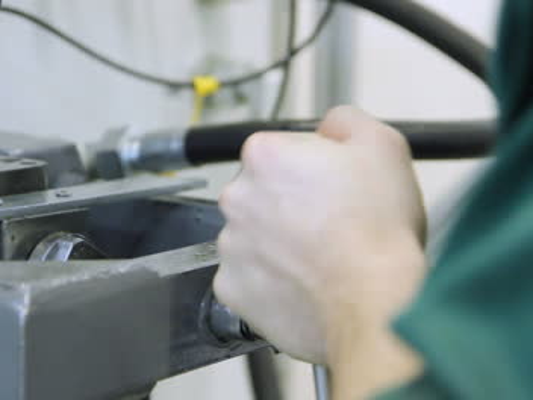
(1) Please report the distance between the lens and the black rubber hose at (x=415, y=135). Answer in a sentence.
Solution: The photo places the black rubber hose at (x=415, y=135) at a depth of 81.8 cm.
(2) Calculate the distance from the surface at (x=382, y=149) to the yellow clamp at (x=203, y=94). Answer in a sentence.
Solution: The segment joining the surface at (x=382, y=149) and the yellow clamp at (x=203, y=94) has a length of 47.8 cm.
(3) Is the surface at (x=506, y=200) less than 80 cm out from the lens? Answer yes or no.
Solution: yes
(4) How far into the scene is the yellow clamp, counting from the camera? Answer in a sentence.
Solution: The yellow clamp lies at roughly 104.0 cm from the camera.
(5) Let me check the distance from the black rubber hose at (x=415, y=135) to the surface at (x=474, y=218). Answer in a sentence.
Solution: In the real scene, the black rubber hose at (x=415, y=135) and the surface at (x=474, y=218) are separated by 35.1 cm, point to point.
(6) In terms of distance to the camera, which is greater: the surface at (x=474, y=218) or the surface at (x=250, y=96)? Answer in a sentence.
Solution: In terms of distance to the camera, between the surface at (x=474, y=218) and the surface at (x=250, y=96) the larger belongs to the surface at (x=250, y=96).
